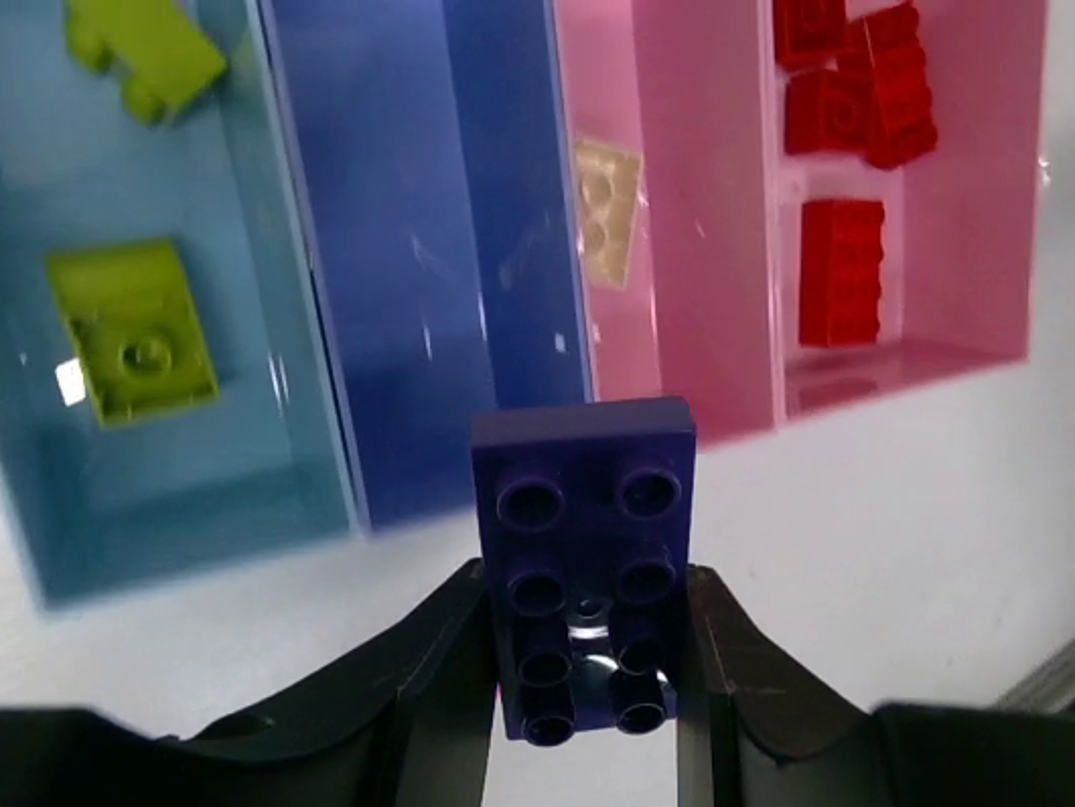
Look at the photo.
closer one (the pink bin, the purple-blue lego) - the purple-blue lego
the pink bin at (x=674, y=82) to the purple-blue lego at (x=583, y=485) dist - 9 inches
